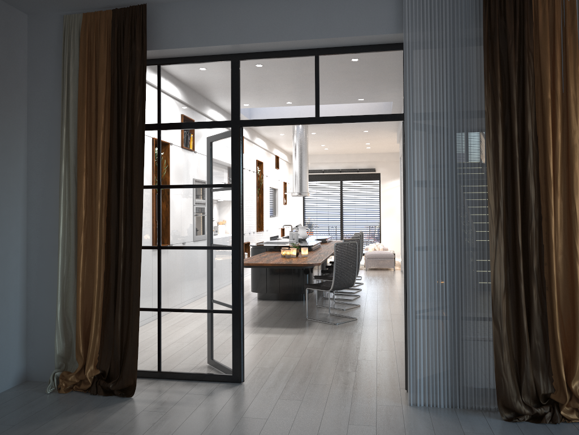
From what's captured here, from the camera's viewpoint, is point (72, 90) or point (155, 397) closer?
point (155, 397)

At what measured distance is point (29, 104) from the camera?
13.9 feet

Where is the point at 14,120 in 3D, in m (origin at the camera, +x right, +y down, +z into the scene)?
(-2.24, -0.68, 4.09)

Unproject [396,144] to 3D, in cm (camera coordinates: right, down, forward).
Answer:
(307, -171, 1437)

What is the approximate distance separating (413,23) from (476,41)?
465 millimetres

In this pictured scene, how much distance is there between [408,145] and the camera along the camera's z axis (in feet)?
11.9

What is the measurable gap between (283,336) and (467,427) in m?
2.71

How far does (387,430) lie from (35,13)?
423cm

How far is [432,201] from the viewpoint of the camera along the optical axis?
3617mm

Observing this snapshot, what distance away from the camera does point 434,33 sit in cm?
364

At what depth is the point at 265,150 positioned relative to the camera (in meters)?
13.2

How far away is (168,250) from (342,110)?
6.06 feet

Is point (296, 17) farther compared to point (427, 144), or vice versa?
point (296, 17)

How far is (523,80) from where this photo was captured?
348 centimetres

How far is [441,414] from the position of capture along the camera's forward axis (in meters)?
3.42

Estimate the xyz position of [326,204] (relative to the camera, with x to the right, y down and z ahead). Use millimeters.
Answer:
(1253, -5, 16954)

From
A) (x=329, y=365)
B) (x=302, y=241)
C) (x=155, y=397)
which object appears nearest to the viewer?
(x=155, y=397)

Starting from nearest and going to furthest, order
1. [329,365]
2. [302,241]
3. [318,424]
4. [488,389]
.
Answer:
[318,424] → [488,389] → [329,365] → [302,241]

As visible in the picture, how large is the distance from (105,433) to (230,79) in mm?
2754

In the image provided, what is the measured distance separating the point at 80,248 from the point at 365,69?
2.67m

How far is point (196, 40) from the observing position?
157 inches

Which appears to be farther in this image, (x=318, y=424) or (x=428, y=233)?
(x=428, y=233)

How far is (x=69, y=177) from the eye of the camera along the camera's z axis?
4085mm
